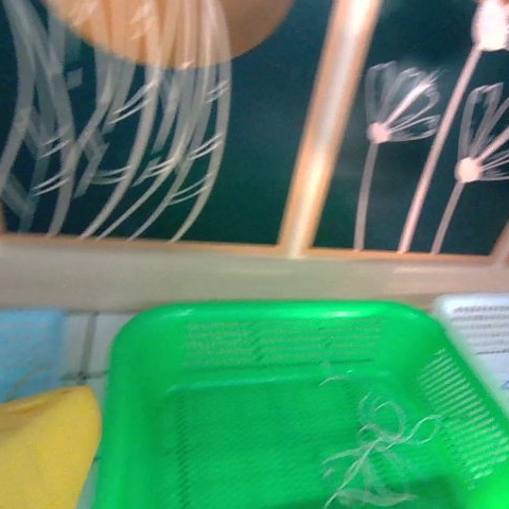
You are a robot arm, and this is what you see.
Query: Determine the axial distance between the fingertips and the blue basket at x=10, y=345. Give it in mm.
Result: around 250 mm
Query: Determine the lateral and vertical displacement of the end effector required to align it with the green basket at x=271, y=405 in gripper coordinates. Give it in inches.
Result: left by 1.3 in / down by 11.2 in
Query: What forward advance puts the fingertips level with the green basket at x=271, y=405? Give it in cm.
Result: around 27.6 cm
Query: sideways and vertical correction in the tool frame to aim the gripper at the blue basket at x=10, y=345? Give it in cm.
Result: left by 28.2 cm / down by 18.2 cm
